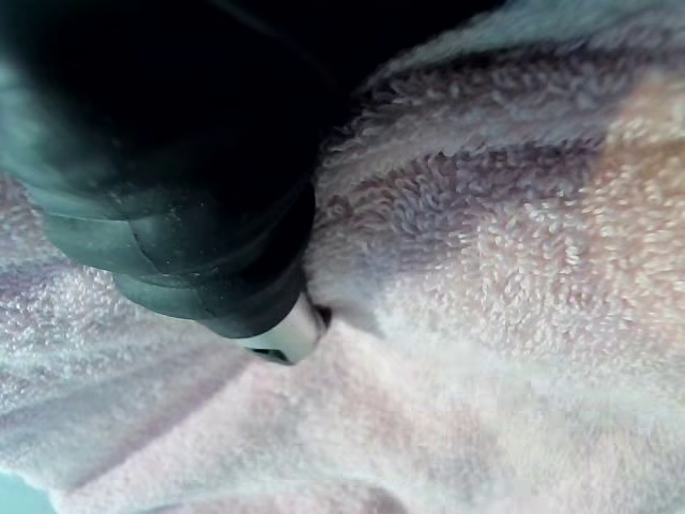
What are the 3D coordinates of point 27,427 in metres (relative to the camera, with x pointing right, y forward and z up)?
(-0.098, 0.102, -0.051)

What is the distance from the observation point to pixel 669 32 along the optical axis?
0.199ft

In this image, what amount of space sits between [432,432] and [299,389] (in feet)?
0.150

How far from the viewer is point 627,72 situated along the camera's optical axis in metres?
0.067

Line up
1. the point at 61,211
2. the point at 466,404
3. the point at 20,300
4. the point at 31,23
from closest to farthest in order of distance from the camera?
the point at 31,23
the point at 61,211
the point at 20,300
the point at 466,404

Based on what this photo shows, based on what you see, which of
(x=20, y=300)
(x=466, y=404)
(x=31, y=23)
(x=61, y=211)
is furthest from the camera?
(x=466, y=404)

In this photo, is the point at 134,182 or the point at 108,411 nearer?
the point at 134,182

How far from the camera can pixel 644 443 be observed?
0.299 feet

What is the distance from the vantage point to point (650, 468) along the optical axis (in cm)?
9.3

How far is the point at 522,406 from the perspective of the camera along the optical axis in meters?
0.095

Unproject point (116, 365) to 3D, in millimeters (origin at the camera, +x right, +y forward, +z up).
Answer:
(-64, 96, -29)

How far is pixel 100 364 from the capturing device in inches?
3.72

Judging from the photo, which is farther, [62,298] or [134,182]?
[62,298]

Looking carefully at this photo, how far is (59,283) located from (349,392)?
0.084m

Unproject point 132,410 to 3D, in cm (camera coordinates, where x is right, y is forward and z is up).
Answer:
(-6.7, 10.8, -4.7)

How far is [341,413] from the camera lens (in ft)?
0.352

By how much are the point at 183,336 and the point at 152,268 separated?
0.140ft

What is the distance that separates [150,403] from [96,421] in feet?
0.063

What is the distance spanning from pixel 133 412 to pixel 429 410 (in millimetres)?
98

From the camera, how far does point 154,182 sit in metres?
0.050

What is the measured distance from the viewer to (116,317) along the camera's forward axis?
8.3 centimetres

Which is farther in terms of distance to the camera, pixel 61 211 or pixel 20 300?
pixel 20 300

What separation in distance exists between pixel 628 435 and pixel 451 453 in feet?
0.165
